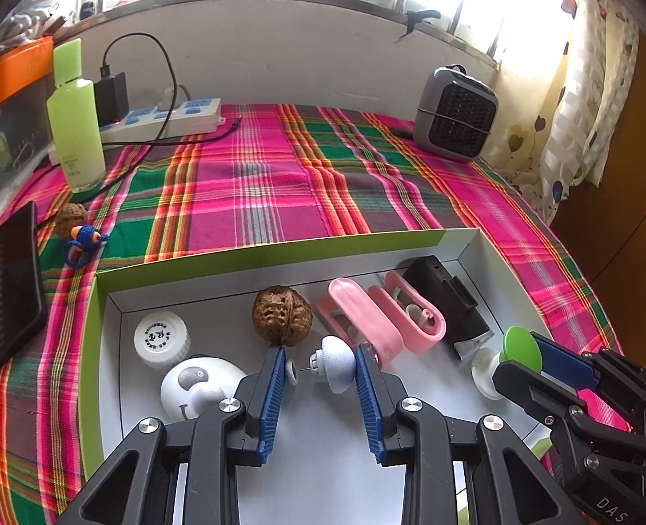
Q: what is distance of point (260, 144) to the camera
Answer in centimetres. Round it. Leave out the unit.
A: 27
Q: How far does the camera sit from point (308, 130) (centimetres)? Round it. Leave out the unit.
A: 32
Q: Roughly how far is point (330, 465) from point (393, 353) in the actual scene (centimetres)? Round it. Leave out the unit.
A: 6
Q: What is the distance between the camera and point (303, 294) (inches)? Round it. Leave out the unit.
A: 6
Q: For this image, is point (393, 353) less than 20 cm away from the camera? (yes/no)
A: yes
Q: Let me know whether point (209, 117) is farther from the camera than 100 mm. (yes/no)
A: yes
